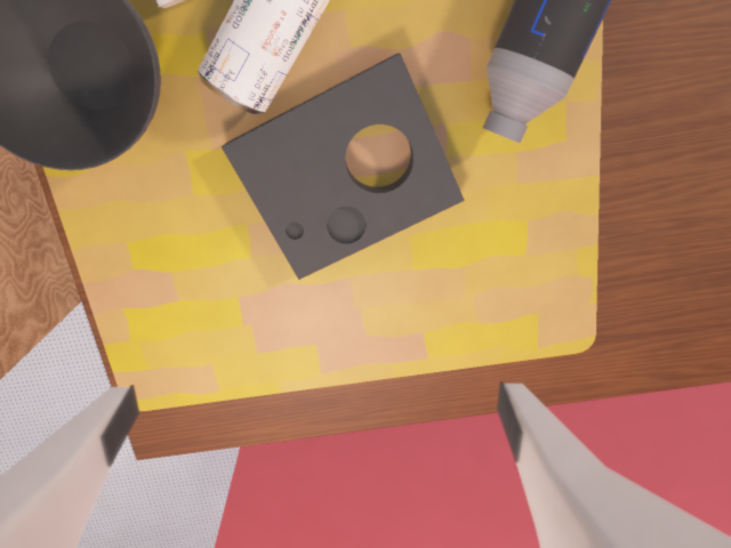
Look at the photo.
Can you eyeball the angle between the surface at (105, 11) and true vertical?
44°
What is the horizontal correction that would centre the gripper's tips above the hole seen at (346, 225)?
2 inches
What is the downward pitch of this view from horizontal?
68°
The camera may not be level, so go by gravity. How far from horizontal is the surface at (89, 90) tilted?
0°
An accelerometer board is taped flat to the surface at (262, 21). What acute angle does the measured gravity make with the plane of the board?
86°
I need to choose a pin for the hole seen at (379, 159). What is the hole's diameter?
2 inches
